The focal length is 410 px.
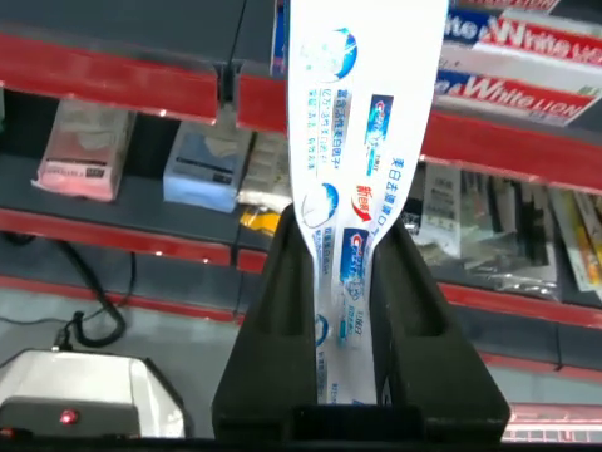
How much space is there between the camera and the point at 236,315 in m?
1.008

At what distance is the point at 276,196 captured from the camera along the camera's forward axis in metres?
0.662

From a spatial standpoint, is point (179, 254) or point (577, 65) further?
point (179, 254)

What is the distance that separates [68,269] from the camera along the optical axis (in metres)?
0.966

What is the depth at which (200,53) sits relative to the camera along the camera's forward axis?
295 mm

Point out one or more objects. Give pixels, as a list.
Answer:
- toothpaste box [364,113]

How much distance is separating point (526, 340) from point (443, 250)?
2.024 feet

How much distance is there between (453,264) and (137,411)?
2.218ft

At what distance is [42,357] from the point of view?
84.2 cm

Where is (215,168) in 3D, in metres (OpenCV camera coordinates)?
(-0.138, -0.091, 0.662)

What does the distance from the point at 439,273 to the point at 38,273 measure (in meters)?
0.891

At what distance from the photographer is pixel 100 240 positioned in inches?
26.77

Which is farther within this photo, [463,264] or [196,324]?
[196,324]

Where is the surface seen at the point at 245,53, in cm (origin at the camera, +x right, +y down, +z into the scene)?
(-4.1, -12.6, 30.1)

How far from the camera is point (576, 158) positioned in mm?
316

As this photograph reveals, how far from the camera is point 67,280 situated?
3.142ft

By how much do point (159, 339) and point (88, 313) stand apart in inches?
7.39

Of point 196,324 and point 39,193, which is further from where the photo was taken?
point 196,324
